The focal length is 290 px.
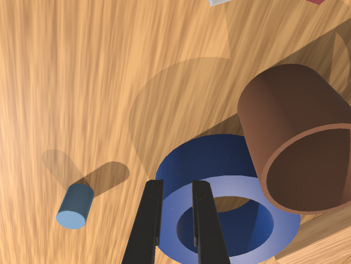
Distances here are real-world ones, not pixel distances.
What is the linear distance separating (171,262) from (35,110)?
23.0 centimetres

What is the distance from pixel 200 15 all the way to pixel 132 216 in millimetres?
200

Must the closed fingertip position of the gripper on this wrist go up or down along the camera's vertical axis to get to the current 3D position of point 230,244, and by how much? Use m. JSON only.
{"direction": "down", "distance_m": 0.081}

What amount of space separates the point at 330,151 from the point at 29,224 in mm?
287

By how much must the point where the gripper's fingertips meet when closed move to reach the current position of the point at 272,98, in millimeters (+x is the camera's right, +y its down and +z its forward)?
(58, -39, 72)

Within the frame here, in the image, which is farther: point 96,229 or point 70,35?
point 96,229

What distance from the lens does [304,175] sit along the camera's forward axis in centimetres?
19.7

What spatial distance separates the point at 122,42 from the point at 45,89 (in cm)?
6.8

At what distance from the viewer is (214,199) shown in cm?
27.6

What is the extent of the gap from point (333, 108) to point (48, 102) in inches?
7.45

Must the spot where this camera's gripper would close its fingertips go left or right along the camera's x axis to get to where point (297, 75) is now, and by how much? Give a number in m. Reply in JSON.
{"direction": "right", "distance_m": 0.076}

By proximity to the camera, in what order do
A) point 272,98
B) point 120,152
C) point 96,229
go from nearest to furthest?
point 272,98, point 120,152, point 96,229

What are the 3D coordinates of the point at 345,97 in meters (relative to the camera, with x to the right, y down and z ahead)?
(0.126, -0.025, 0.214)

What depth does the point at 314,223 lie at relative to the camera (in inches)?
11.36

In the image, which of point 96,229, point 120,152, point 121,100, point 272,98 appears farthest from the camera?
point 96,229

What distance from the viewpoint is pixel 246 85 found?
0.208m

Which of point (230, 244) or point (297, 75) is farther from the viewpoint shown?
point (230, 244)

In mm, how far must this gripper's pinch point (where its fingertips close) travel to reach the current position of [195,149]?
123

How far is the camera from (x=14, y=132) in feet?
0.763

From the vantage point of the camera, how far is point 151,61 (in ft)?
0.651

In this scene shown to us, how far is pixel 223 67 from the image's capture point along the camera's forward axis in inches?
7.89

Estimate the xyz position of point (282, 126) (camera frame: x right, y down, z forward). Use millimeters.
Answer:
(57, -3, 153)

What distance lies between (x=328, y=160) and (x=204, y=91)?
97 mm

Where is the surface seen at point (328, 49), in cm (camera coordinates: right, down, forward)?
(10.3, -5.5, 19.3)

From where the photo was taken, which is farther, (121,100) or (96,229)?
(96,229)

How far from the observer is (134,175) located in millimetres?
259

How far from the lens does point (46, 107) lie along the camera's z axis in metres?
0.219
